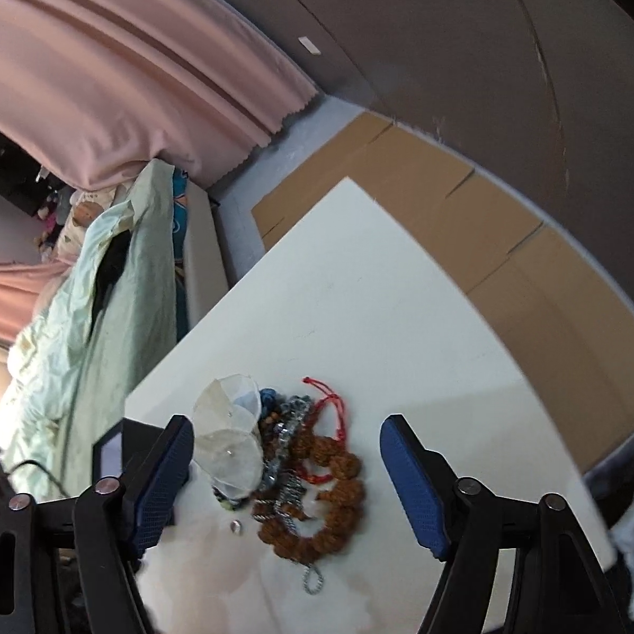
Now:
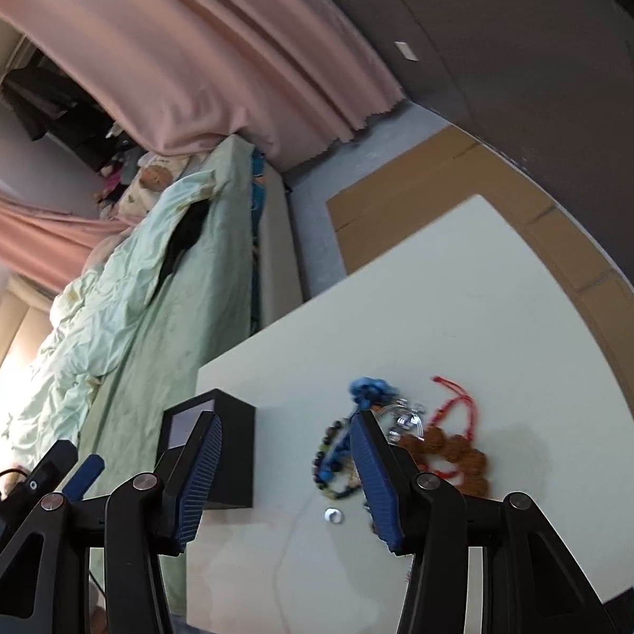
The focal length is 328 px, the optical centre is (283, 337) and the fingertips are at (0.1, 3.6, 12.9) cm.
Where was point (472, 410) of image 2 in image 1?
[342, 410]
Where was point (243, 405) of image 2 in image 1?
[152, 429]
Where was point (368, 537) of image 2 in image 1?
[262, 546]
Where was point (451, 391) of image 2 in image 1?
[320, 391]
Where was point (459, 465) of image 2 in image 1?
[331, 469]
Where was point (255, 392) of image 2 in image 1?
[165, 415]
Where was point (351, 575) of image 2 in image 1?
[258, 583]
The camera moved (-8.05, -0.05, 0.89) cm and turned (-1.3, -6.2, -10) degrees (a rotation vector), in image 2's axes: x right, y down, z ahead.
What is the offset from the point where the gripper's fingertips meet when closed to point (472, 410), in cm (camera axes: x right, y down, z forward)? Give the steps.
Same point in image 1: (342, 410)
Lens distortion: too large to triangulate
Estimated depth ~ 19.8 cm
Right of the camera ~ 13.2 cm
Down from the camera ~ 5.2 cm
From the fingertips = (right, down, depth) - fingertips = (13.2, 5.2, 19.8) - (0.1, 3.6, 12.9) = (13.1, 1.6, 6.9) cm
Is that point where the fingertips would close? no
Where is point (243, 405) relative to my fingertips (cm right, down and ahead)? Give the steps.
Same point in image 1: (152, 429)
Lens distortion: too large to triangulate
Estimated depth ~ 34.3 cm
Right of the camera ~ -4.3 cm
Down from the camera ~ 7.4 cm
From the fingertips = (right, down, depth) - fingertips = (-4.3, 7.4, 34.3) - (0.1, 3.6, 12.9) = (-4.4, 3.8, 21.4) cm
Is that point where the fingertips would close? no
